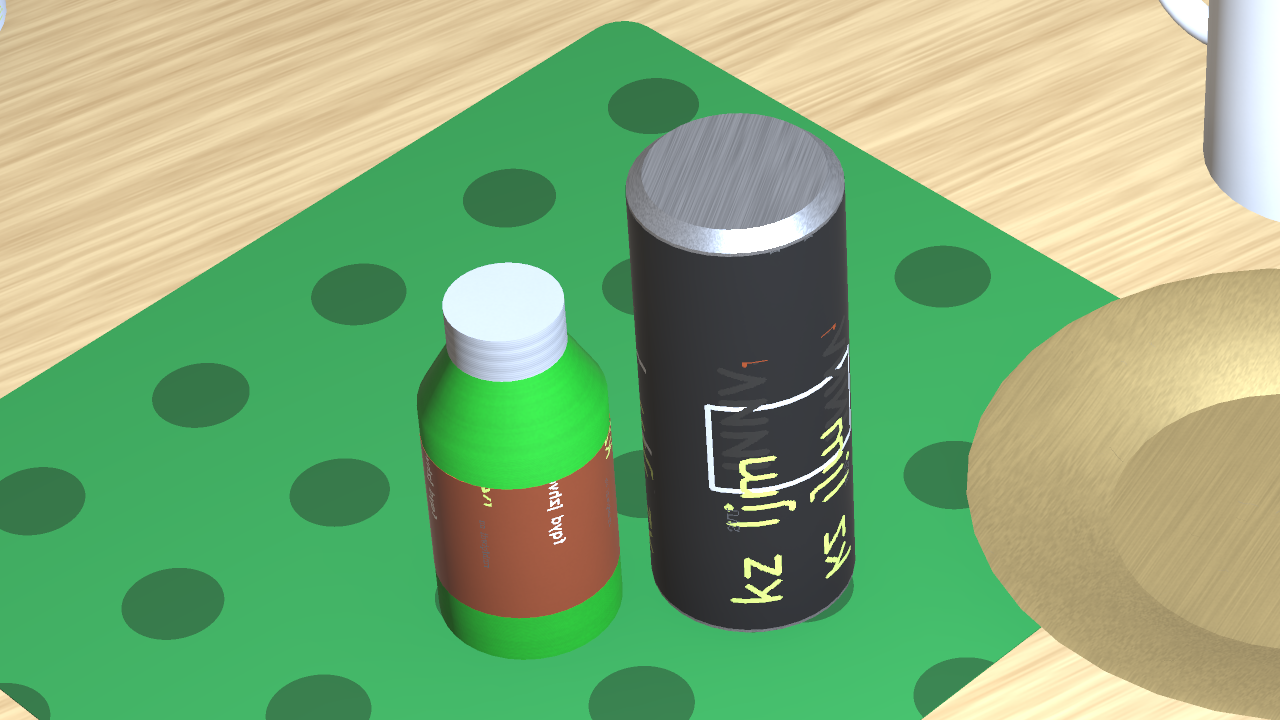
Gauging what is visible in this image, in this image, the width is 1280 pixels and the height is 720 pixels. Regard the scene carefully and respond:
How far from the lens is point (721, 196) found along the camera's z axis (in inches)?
41.72

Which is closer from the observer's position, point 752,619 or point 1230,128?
point 752,619

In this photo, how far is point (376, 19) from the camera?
134.7 centimetres

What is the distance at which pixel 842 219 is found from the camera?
1.068 metres

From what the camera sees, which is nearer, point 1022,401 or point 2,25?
point 1022,401

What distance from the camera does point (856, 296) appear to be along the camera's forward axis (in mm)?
1236

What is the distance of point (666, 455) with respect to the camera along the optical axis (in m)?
1.105

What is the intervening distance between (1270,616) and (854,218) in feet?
0.651

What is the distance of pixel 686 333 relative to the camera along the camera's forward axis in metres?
1.071

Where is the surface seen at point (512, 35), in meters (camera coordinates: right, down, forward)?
(-0.039, -0.098, 1.337)

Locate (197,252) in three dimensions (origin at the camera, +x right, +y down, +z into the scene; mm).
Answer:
(-127, -31, 1267)

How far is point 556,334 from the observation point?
1.084 meters

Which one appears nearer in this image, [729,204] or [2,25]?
[729,204]

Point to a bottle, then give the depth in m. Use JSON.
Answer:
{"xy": [519, 470], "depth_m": 1.092}

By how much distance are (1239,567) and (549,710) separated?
182 mm

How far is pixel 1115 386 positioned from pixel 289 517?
0.224 meters

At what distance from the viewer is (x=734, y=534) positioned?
1110 millimetres

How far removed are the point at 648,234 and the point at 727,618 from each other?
4.77 inches
